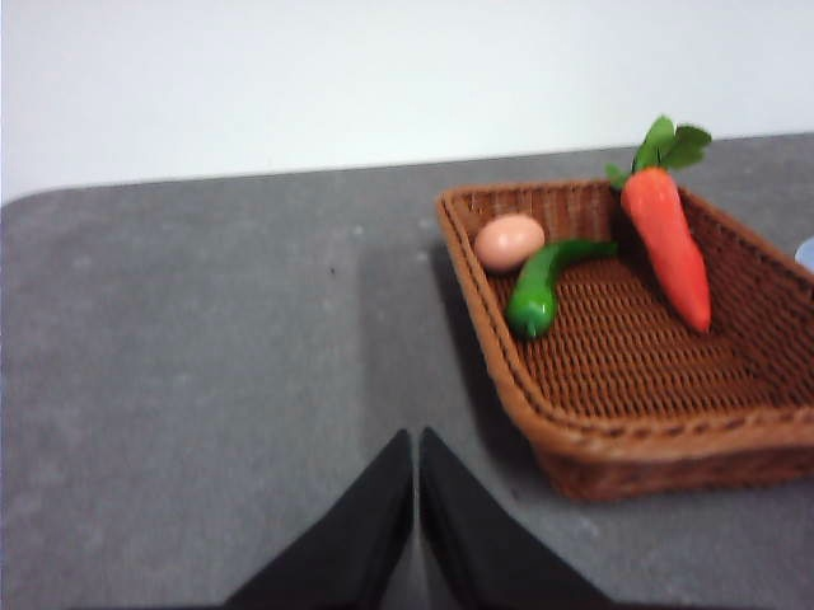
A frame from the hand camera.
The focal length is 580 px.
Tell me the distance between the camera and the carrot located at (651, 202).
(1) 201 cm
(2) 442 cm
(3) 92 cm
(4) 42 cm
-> (4) 42 cm
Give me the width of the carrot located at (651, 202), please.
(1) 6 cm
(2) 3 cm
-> (2) 3 cm
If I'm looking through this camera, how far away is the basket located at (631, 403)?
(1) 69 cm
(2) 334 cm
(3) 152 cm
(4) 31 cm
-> (4) 31 cm
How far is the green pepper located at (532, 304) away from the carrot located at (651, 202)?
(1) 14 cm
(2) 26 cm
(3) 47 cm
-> (1) 14 cm
